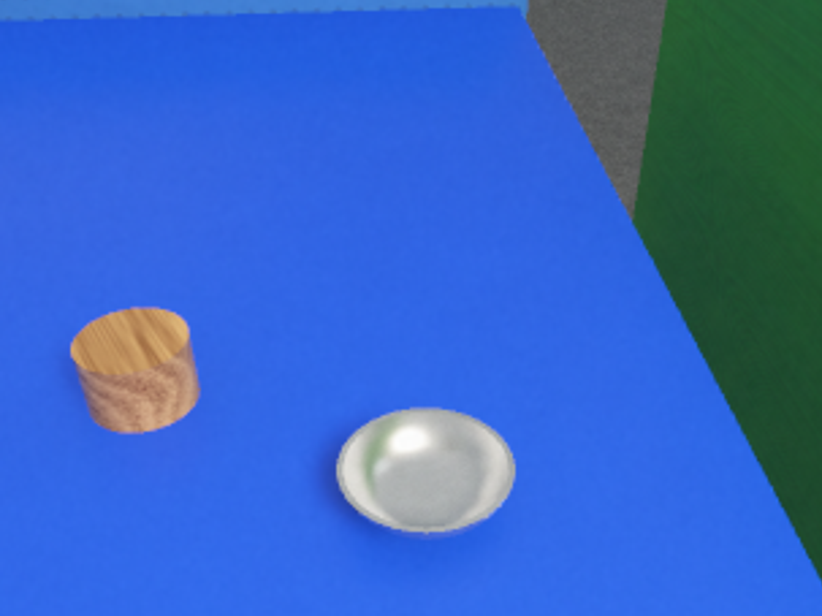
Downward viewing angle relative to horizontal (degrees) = 33
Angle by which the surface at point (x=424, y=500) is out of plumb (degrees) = 90
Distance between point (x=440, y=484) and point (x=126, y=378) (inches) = 6.5
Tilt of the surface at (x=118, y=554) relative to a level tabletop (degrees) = 0
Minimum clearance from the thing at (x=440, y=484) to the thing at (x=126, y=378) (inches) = 4.0
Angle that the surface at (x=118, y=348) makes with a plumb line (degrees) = 90
